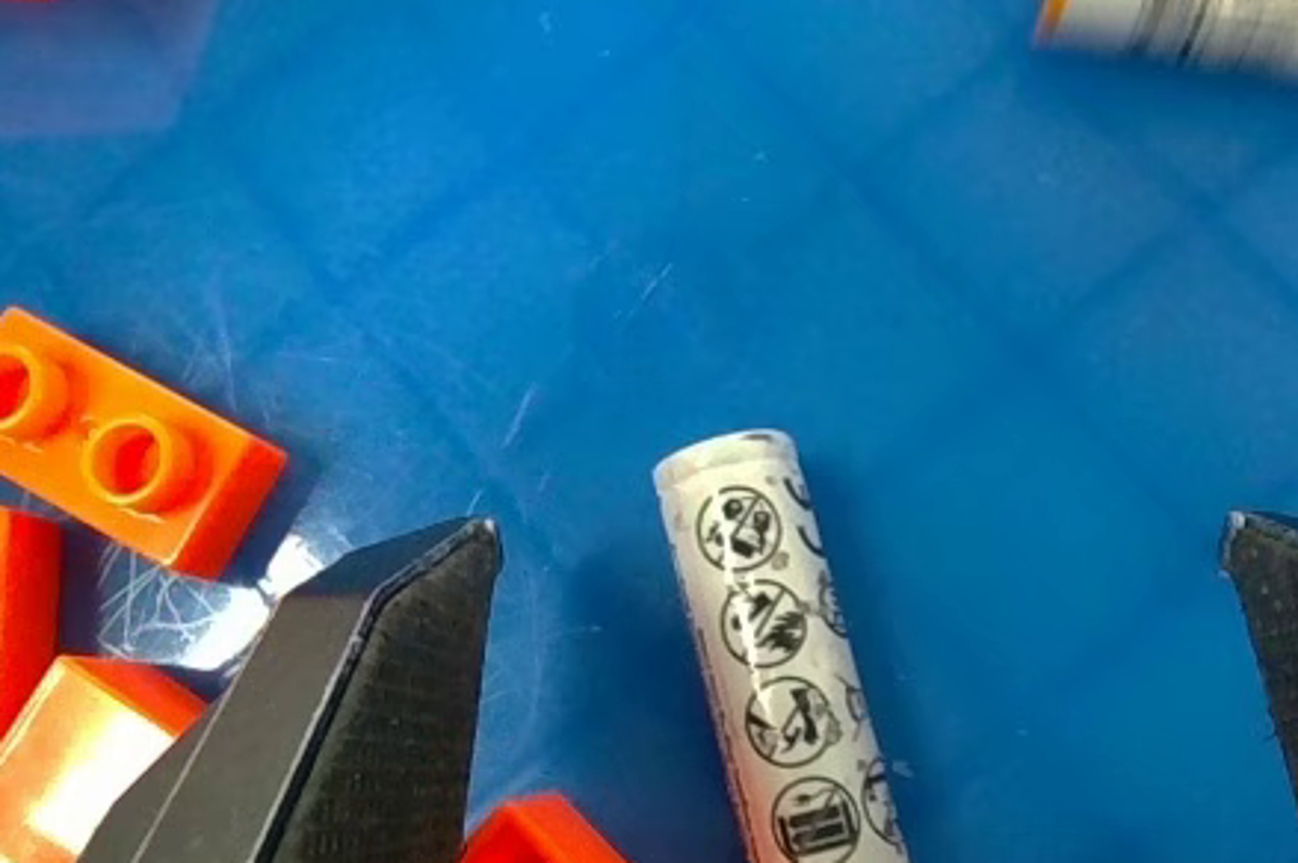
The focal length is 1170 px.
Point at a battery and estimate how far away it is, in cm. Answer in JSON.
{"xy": [811, 793], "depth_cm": 10.5}
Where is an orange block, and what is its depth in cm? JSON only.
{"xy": [42, 409], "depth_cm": 11.5}
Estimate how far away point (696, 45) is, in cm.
13.5
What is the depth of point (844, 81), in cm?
13.3
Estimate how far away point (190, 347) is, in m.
0.129
